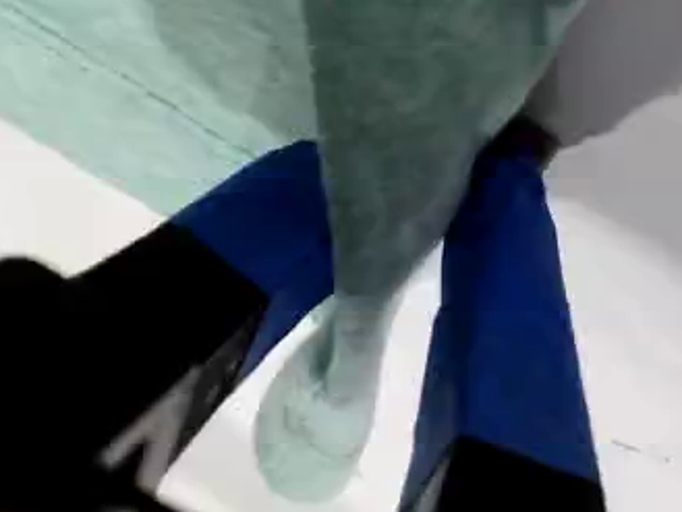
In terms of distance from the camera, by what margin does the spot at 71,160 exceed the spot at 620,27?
approx. 6.7cm
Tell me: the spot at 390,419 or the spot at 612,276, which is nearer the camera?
the spot at 612,276
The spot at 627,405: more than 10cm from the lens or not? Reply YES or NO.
YES
